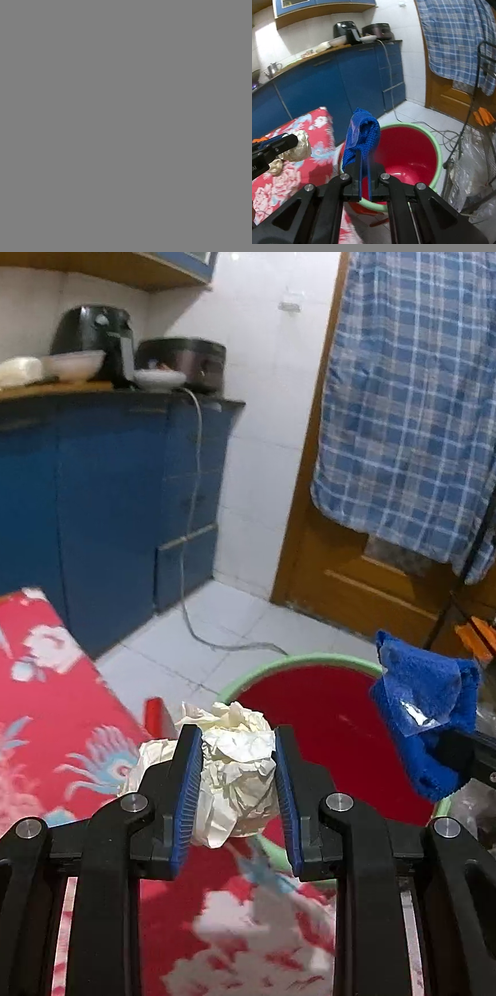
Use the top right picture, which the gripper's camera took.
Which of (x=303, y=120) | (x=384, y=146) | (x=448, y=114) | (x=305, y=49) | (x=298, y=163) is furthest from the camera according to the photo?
(x=448, y=114)

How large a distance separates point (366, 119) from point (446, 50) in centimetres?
110.3

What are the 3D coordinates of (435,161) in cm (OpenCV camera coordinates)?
(14.7, 9.1, 23.3)

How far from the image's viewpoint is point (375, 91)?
3.575 feet

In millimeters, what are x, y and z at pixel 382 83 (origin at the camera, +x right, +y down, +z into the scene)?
(91, -384, 1111)

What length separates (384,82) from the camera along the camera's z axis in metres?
1.131

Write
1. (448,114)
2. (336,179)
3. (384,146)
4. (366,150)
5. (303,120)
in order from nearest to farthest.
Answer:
(336,179) → (366,150) → (384,146) → (303,120) → (448,114)

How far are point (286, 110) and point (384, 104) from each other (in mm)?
951

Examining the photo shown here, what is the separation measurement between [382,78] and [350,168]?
110.8 cm

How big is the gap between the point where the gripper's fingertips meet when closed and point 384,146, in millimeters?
266

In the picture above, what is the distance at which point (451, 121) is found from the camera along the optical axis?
1.036 m

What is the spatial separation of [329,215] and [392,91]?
1291 mm

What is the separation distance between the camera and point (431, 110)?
1238mm

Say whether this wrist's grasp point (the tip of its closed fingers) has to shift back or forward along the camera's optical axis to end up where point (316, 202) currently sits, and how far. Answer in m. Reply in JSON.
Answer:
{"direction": "back", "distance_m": 0.071}

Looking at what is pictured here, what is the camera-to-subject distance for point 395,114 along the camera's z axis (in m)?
1.286

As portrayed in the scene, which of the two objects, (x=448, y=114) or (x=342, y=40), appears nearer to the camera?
(x=342, y=40)

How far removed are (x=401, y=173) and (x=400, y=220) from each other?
1.474ft

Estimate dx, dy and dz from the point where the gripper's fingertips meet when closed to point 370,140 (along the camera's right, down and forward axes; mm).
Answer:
(5, -19, 0)

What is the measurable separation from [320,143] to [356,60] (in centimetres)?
76.4

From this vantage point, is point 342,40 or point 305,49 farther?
point 305,49

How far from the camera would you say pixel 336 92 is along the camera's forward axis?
82.6 cm

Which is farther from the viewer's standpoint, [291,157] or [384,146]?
[384,146]

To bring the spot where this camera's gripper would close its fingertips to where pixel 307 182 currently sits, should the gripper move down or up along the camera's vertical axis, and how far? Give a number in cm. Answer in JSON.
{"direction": "down", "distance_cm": 9.5}

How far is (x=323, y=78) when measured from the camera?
716 millimetres

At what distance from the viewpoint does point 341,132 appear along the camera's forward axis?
3.315ft

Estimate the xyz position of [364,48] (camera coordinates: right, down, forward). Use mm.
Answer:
(-65, -614, 821)

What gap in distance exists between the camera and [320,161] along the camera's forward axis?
24.4 centimetres
